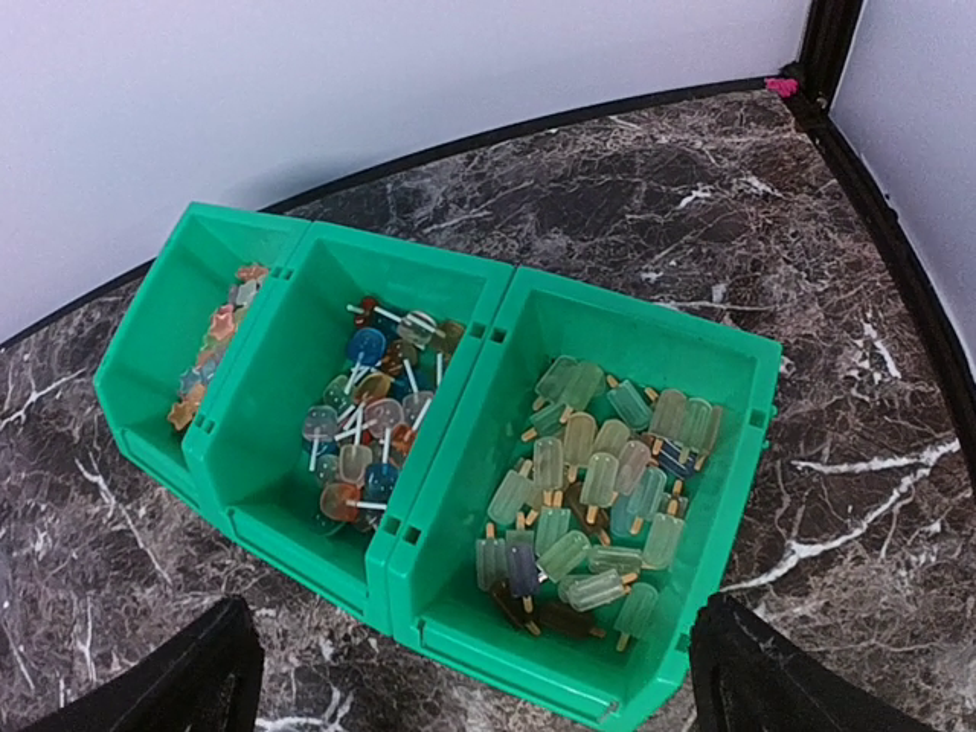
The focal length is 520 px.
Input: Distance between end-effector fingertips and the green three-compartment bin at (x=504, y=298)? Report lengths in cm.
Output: About 15.6 cm straight-line.
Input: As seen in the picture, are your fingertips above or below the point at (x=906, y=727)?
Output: In the picture, the fingertips are above the point at (x=906, y=727).
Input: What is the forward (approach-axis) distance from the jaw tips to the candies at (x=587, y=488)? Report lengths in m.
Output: About 0.139 m along the axis.
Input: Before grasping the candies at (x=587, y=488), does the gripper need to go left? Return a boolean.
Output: False
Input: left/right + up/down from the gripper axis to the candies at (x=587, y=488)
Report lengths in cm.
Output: You'd move 5.6 cm right and 7.6 cm down.
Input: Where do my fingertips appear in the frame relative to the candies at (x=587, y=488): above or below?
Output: In the frame, the fingertips are below the candies at (x=587, y=488).
